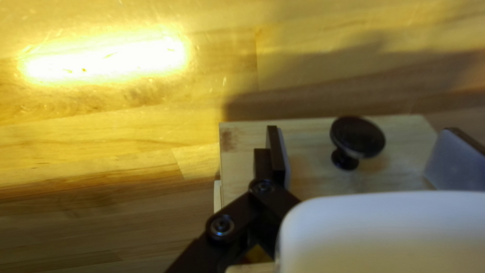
Input: Is the breadth of the black knob smaller than 1 cm? Write 1 for yes and 0 for no.
Output: 0
